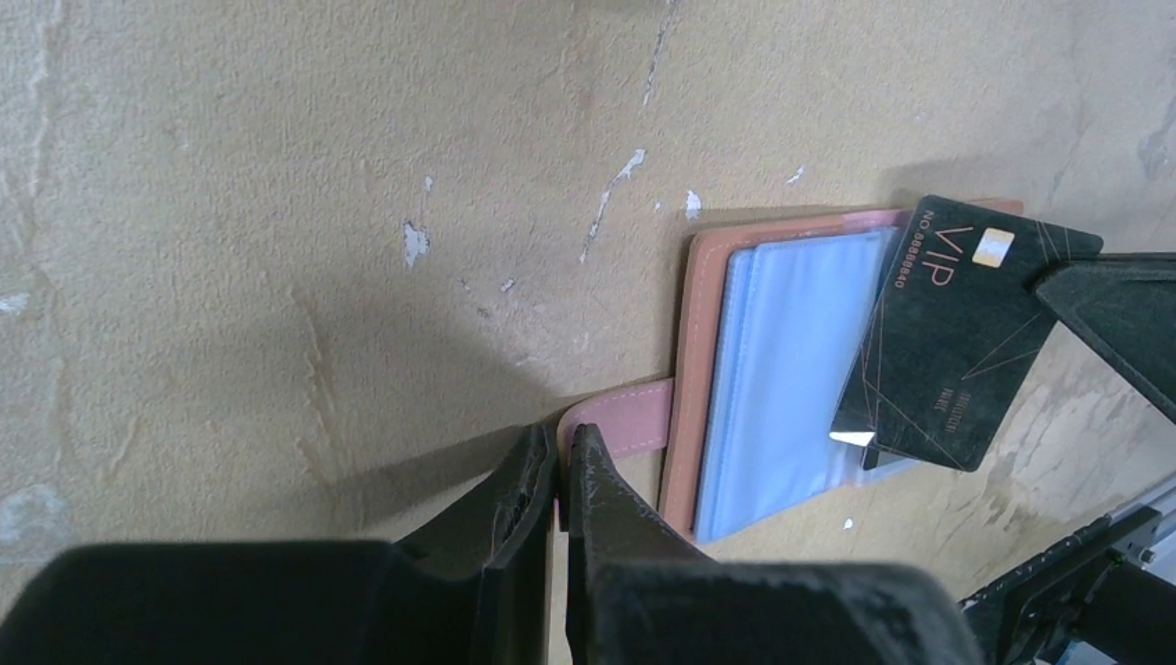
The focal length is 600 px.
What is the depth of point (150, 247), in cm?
10.0
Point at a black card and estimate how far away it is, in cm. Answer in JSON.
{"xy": [961, 324], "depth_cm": 18.9}
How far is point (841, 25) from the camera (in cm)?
15.9
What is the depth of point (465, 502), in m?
0.093
